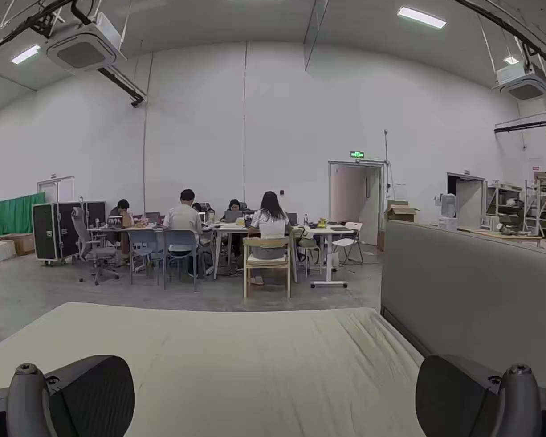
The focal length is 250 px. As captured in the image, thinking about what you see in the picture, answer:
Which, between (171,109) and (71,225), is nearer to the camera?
(71,225)

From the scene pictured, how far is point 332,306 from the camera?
8.380 ft

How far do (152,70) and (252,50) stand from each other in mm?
2732

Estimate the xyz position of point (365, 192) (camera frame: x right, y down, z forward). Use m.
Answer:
(2.593, -0.767, 6.829)

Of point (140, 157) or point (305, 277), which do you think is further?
point (140, 157)

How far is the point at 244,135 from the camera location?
5935mm

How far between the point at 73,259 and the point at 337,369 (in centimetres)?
628.0

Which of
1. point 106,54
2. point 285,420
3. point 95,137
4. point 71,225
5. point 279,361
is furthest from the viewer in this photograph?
point 95,137

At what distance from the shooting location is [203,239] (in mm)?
3617

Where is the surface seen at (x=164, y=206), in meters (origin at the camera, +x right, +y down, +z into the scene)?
(-2.699, -0.319, 5.936)

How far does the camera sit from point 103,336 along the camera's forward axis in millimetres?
938

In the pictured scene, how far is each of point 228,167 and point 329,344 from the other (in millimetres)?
5446

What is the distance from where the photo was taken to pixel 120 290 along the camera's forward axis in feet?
9.612

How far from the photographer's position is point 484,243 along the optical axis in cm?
57.4

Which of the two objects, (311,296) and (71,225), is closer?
(311,296)

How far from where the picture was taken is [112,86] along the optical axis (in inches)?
223.32

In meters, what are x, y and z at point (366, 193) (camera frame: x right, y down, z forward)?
(2.634, -0.743, 6.831)

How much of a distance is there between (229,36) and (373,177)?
536.6cm

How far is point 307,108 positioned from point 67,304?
6.175 meters

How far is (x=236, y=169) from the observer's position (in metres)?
5.968

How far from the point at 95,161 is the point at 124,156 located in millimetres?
960

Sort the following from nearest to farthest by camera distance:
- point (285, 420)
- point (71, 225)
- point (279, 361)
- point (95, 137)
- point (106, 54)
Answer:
point (285, 420)
point (279, 361)
point (106, 54)
point (71, 225)
point (95, 137)

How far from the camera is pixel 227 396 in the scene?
65.7cm
